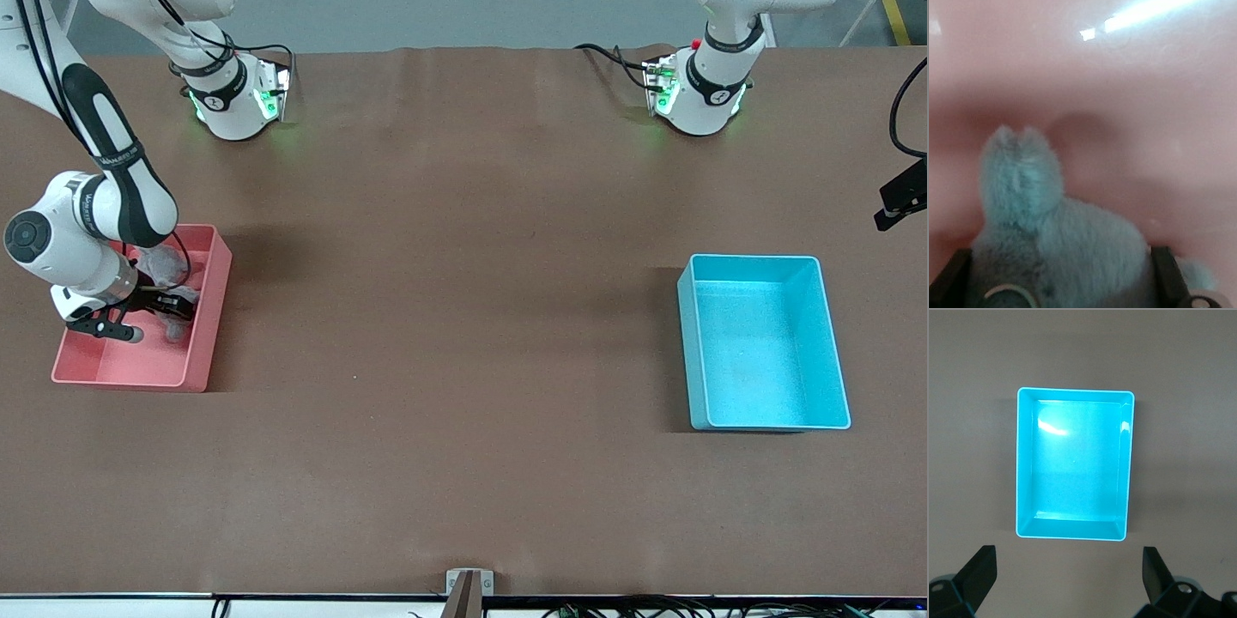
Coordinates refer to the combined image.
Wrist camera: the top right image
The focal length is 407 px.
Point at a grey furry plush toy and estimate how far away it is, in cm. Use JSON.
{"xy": [1055, 240], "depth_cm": 13.5}
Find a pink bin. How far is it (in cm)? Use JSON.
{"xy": [1192, 72], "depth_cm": 16.9}
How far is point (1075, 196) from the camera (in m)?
0.18
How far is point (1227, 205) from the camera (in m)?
0.18
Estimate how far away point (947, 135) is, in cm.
17.8
